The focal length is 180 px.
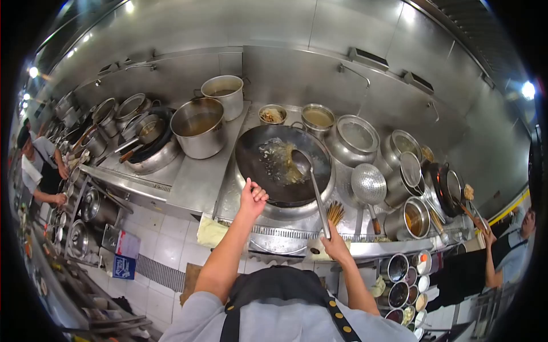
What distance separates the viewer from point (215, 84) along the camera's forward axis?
1.10 metres

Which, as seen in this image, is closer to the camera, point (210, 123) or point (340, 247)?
point (340, 247)

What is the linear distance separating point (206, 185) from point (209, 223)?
0.22 metres

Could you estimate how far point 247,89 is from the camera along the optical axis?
131.8 cm

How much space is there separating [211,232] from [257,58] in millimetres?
1214

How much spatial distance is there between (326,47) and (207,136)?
0.97 metres

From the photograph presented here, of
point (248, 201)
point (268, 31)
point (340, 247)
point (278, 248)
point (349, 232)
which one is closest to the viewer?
point (340, 247)

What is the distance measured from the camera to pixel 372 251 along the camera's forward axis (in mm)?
760

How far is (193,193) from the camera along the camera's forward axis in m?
0.84

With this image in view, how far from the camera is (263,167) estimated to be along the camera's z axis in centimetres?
84.1

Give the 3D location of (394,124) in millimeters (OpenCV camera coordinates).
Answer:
(1136, -450, 1357)

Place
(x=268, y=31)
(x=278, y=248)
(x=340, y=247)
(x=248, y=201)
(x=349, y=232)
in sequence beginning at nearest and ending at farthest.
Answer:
1. (x=340, y=247)
2. (x=248, y=201)
3. (x=278, y=248)
4. (x=349, y=232)
5. (x=268, y=31)

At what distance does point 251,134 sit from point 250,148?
0.07 meters

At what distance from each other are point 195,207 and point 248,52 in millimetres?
1150

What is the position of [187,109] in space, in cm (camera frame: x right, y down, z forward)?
(-50.9, -35.4, 86.0)

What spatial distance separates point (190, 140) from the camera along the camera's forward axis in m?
0.84

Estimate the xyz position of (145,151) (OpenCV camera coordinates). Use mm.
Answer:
(-842, -125, 892)

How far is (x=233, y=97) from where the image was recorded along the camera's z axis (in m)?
1.00

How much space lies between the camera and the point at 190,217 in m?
1.54

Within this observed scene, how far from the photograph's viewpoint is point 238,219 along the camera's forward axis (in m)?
0.50

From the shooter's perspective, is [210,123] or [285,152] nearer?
[285,152]

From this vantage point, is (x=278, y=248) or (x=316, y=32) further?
(x=316, y=32)

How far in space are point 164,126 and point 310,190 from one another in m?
1.02
